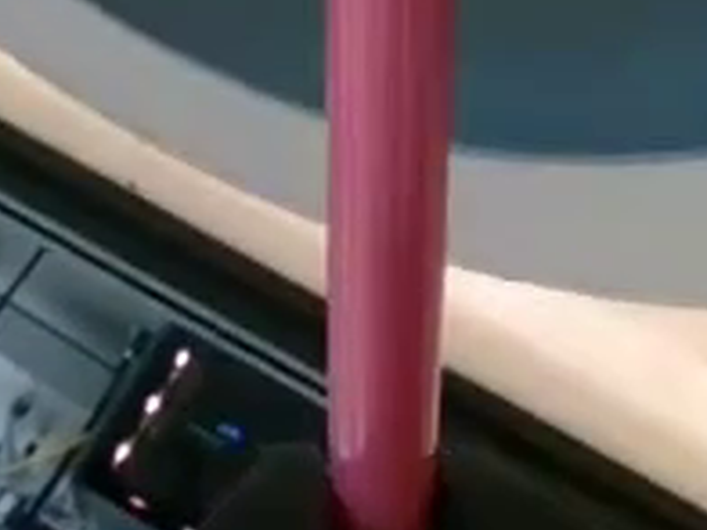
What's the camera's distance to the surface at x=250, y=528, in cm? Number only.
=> 8.6
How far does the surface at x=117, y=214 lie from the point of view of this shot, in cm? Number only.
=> 32.6
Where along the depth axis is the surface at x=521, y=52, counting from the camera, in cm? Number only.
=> 12.8
